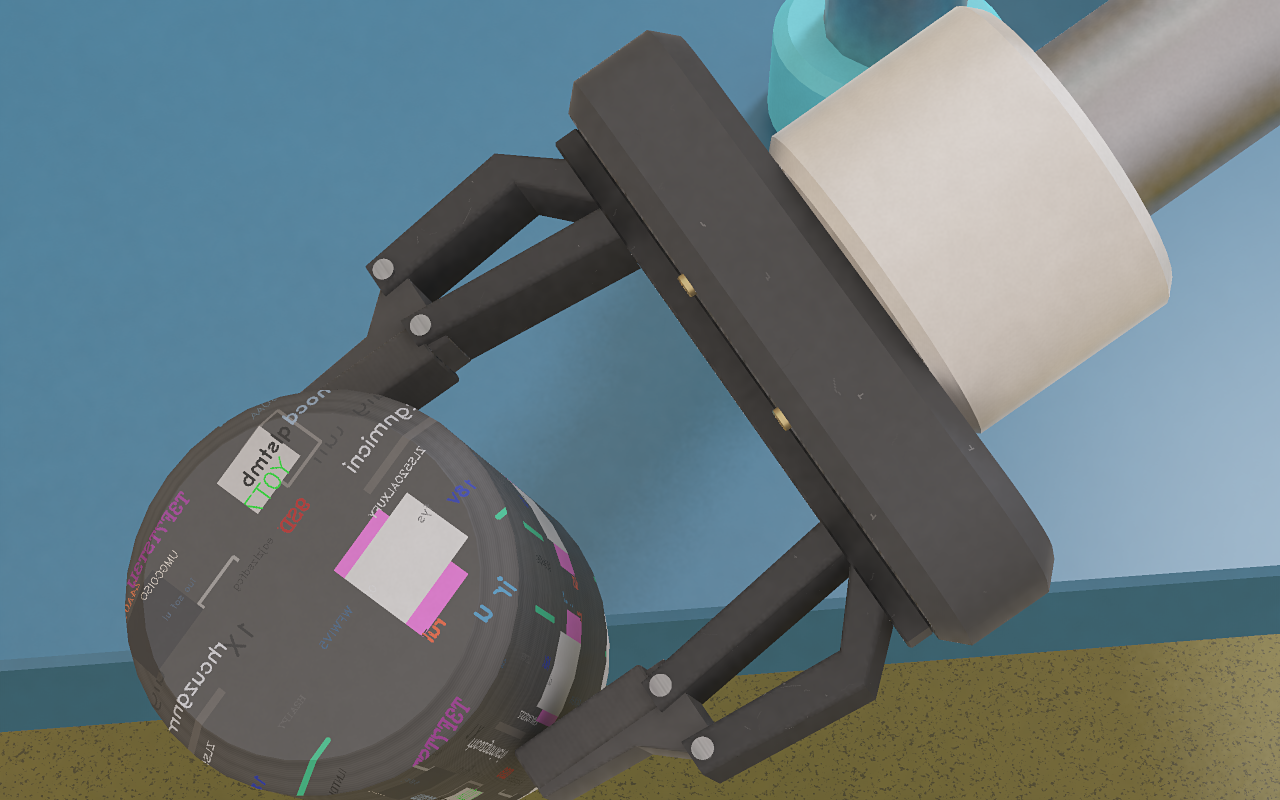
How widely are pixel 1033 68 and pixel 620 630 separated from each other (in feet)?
0.712

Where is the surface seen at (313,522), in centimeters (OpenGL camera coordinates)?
(-6.1, -2.3, -47.4)

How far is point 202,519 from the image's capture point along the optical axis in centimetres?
47.8

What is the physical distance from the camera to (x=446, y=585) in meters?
0.467

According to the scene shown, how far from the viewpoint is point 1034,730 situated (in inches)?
60.23

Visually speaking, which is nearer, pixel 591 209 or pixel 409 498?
pixel 409 498

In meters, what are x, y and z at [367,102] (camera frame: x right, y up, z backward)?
(-0.084, 0.092, -0.780)

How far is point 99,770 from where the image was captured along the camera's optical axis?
4.896 ft

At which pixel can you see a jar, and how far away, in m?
(358, 606), 0.469 m

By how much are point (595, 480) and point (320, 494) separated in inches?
8.12

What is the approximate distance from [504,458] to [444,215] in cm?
16.0

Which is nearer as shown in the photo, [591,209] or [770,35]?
[591,209]

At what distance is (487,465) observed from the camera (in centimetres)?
48.9

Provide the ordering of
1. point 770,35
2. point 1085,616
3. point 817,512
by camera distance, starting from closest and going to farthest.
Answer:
point 817,512
point 1085,616
point 770,35

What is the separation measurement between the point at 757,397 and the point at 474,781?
0.096 m

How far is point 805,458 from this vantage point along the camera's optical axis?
20.11 inches

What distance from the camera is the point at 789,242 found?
0.499m

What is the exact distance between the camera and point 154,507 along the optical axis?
48.5 centimetres
